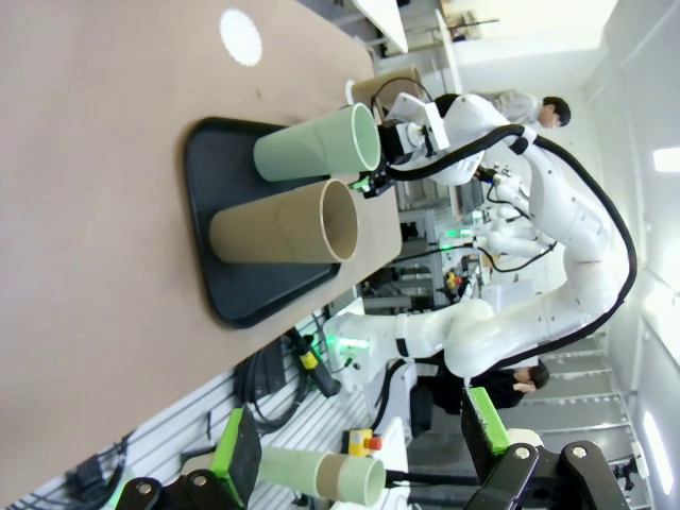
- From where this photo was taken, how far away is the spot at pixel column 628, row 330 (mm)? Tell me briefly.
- The spot at pixel column 628, row 330 sits 3379 millimeters from the camera.
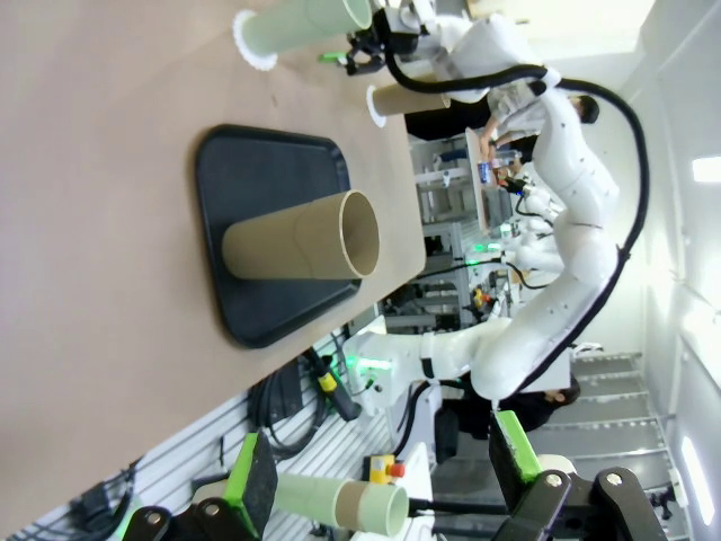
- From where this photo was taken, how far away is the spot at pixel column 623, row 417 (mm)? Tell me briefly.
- The spot at pixel column 623, row 417 sits 3548 millimeters from the camera.
